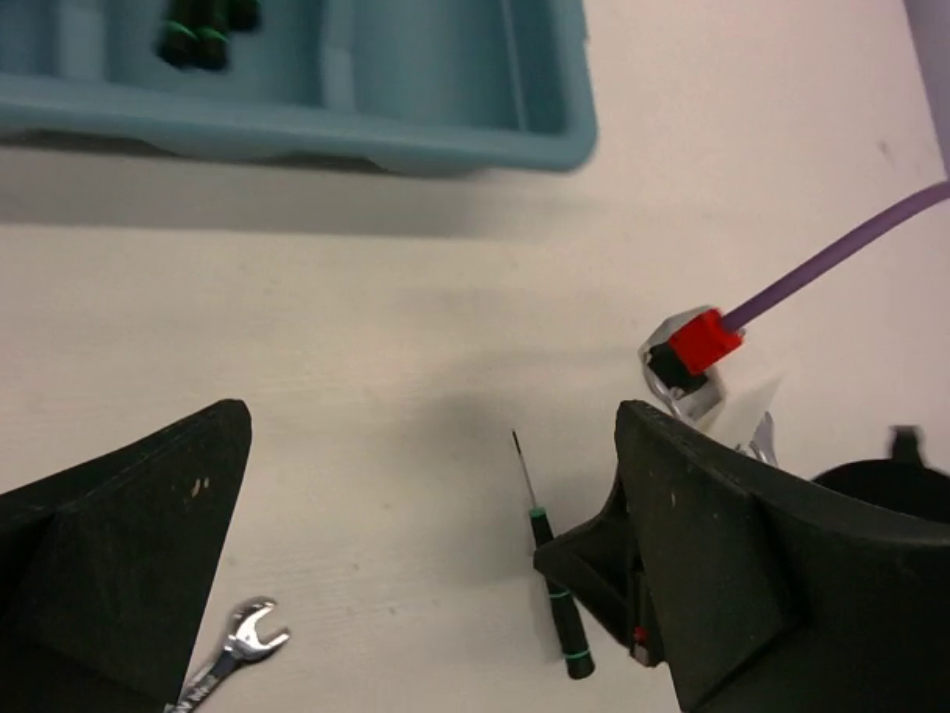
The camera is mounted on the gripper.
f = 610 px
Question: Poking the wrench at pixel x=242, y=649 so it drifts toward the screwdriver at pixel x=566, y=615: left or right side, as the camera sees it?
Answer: left

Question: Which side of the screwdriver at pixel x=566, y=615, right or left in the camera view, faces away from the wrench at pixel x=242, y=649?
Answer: right

